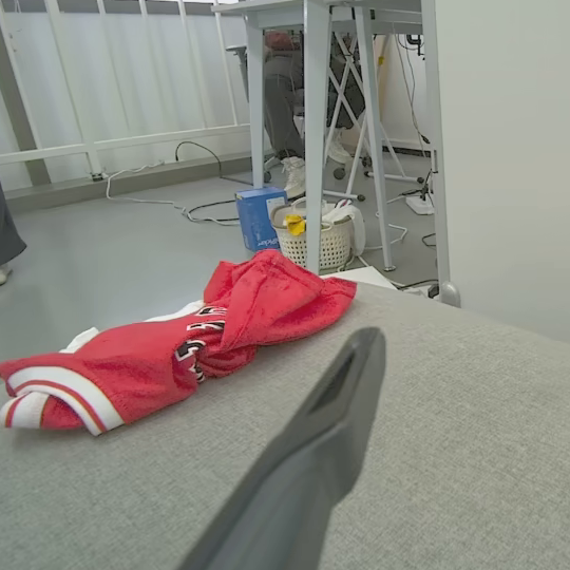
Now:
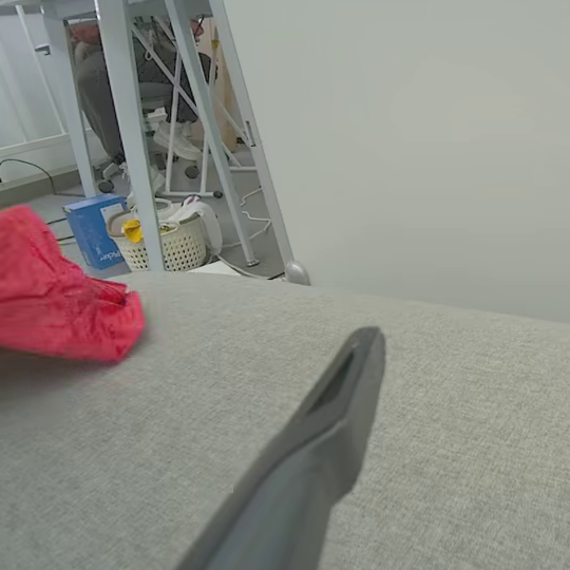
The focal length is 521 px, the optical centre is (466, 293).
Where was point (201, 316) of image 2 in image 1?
[408, 338]
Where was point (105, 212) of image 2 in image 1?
[269, 203]
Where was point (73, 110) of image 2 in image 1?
[258, 108]
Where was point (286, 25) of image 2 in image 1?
[493, 69]
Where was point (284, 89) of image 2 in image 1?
[478, 126]
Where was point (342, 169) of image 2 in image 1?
[519, 206]
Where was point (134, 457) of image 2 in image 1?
[381, 472]
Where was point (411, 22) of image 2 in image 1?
out of view
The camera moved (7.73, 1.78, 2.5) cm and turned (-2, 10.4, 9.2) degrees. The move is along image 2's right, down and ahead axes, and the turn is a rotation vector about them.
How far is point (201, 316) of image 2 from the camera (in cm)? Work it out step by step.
Same point in image 1: (408, 338)
Lens distortion: small
With the camera's turn undone = (408, 338) rotated by (2, -10.4, -9.2) degrees = (317, 338)
Parallax in x = 317 − 201 = 116 px
Pixels from centre = 317 − 466 = -149 px
Depth = (focal length × move right − pixels from centre × move ahead) / parallax = (521 × 7.73 − (-149) × 2.5) / 116 = (4027.33 − (-372.5)) / 116 = 4399.83 / 116 = 37.9 cm
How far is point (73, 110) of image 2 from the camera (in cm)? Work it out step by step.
Same point in image 1: (258, 108)
Lens distortion: too large to triangulate
Depth by eye ≈ 145.2 cm
